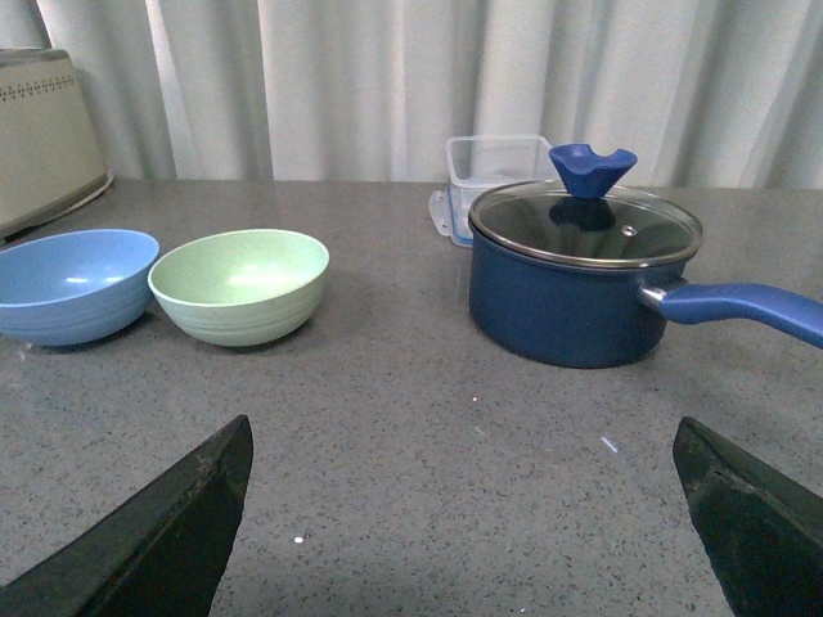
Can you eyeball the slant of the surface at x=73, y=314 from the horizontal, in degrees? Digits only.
78
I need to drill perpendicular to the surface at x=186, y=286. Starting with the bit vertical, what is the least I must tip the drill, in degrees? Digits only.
61
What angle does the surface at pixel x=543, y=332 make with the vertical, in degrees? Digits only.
3
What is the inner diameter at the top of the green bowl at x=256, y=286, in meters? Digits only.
0.128
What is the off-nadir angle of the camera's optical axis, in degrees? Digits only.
60
